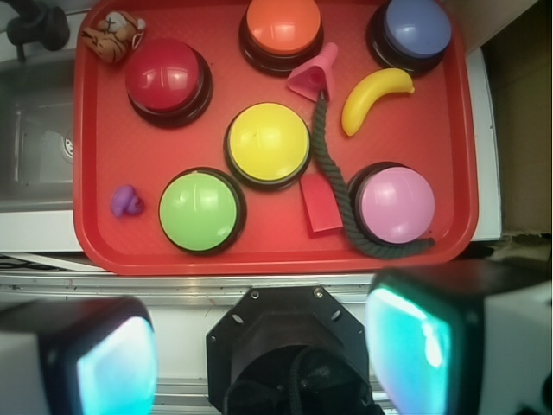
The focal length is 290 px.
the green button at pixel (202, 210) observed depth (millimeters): 256
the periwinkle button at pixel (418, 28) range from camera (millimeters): 261
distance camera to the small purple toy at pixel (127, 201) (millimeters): 265
